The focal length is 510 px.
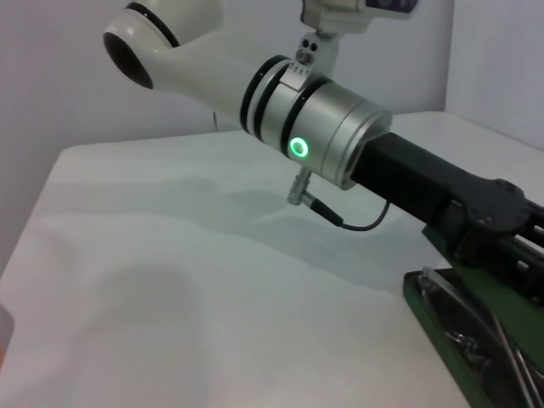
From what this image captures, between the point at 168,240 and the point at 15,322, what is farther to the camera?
the point at 168,240

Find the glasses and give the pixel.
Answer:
[466, 326]

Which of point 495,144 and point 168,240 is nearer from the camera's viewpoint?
point 168,240

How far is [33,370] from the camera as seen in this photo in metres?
0.326

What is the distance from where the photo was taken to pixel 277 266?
17.45 inches

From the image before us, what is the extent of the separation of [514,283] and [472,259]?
0.077 ft

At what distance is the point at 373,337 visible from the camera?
35.7cm

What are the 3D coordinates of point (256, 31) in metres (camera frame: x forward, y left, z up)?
(0.772, 0.032, 0.260)

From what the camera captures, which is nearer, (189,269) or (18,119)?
(189,269)

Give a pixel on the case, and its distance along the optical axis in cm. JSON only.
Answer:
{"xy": [436, 326], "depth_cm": 34.7}

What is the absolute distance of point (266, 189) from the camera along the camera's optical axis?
59.8cm

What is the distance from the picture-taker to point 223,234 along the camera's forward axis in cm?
49.8

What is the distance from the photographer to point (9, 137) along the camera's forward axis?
0.751 metres

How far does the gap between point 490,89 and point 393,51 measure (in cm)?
16.5

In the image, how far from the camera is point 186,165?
67.4 centimetres

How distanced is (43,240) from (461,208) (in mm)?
378

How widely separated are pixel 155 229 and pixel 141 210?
0.050 meters

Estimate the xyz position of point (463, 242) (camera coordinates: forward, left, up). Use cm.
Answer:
(27.6, -9.9, -2.0)

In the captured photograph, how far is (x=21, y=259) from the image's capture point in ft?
1.481
